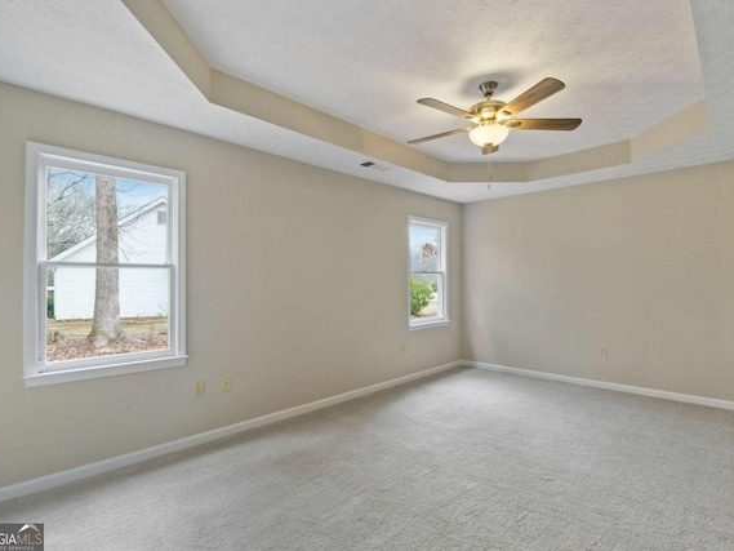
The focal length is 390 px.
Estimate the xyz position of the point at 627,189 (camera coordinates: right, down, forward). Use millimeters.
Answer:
(3006, -996, 4405)

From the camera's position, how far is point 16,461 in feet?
7.75

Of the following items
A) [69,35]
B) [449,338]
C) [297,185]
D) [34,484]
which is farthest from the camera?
[449,338]

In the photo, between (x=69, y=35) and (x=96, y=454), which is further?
(x=96, y=454)

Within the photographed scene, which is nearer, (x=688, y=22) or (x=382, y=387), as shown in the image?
(x=688, y=22)

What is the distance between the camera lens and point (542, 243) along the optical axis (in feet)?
16.7

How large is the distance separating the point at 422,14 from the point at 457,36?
287 millimetres

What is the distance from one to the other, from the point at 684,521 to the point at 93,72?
4.10 metres

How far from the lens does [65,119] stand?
2555 mm

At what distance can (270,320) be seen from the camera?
11.8 ft

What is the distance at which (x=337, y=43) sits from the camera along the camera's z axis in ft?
7.51

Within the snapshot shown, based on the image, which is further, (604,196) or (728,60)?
(604,196)

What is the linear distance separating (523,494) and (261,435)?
2053 mm

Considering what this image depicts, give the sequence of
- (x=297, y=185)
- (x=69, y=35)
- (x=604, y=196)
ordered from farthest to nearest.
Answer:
(x=604, y=196), (x=297, y=185), (x=69, y=35)

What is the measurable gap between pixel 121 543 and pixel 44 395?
113cm

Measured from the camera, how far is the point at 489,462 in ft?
8.99

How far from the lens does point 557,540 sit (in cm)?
191

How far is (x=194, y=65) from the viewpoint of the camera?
7.75 feet

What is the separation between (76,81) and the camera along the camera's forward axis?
234 centimetres

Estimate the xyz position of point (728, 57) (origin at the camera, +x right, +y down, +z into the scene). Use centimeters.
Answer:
(191, -115, 201)

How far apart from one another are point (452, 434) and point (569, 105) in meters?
2.84

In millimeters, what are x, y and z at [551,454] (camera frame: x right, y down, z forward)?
(1369, 1330, 2844)

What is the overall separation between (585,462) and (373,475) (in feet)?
4.95
